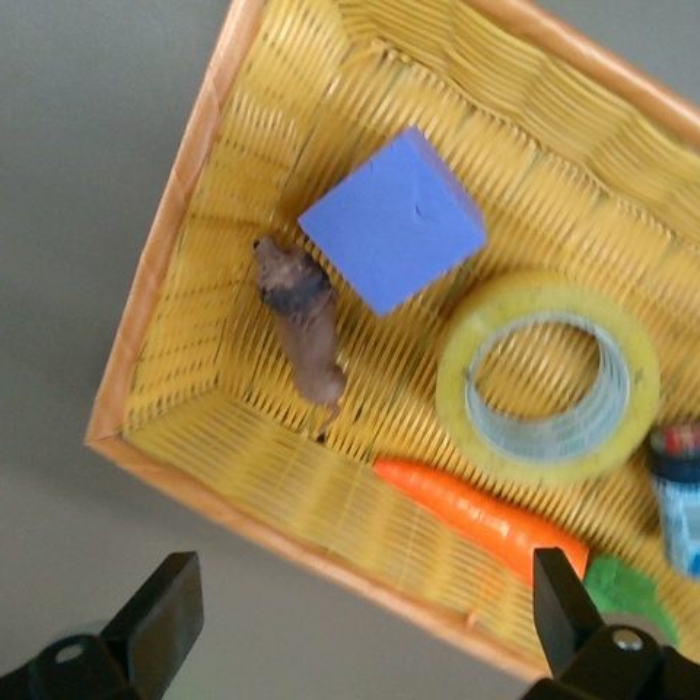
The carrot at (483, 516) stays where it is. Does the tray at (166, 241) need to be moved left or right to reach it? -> right
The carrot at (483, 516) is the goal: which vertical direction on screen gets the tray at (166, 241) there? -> down
